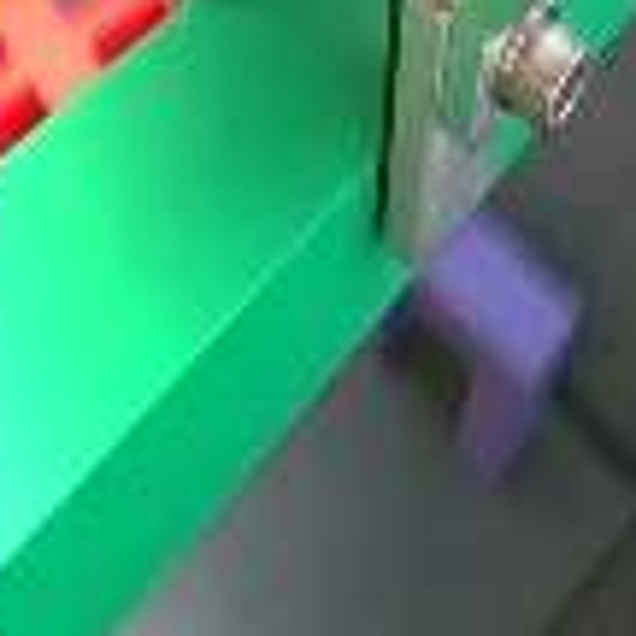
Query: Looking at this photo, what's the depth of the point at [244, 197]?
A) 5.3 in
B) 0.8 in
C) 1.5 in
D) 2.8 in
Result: A
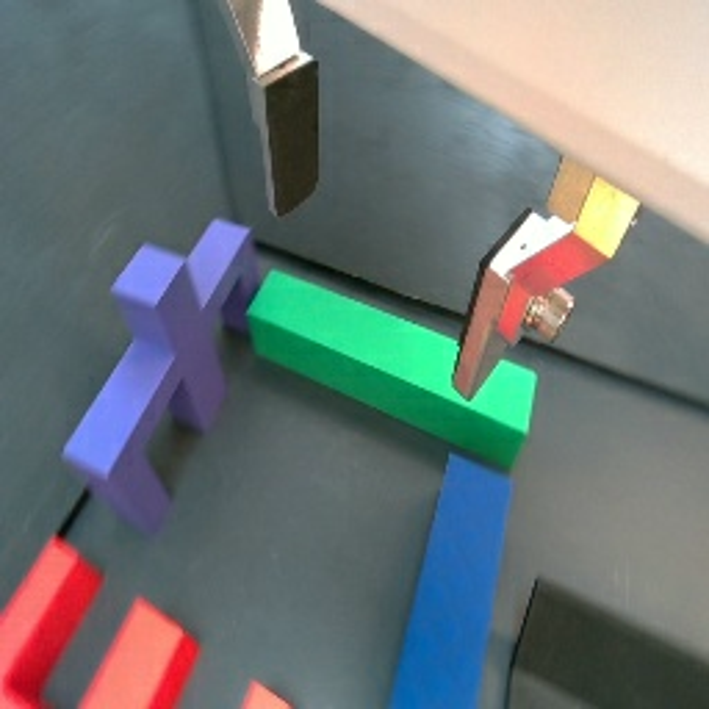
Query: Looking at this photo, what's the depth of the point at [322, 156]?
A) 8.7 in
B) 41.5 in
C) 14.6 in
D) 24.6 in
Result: C
